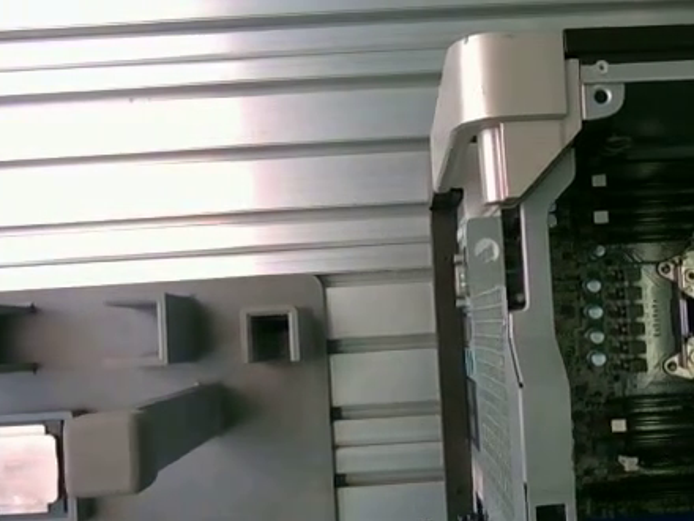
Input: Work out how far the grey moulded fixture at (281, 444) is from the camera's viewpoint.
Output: 14 inches or so.
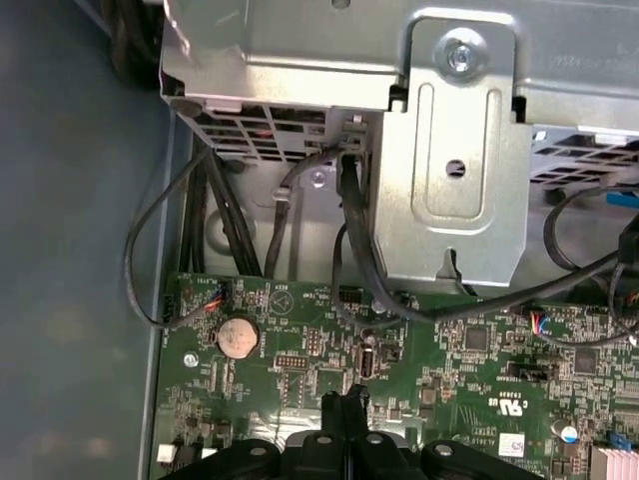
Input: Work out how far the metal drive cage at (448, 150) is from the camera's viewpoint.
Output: 5 inches or so.
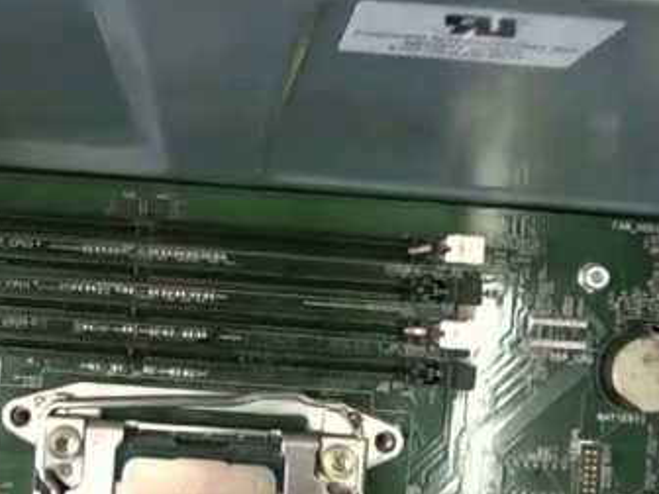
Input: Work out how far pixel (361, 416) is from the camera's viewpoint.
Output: 8 inches or so.
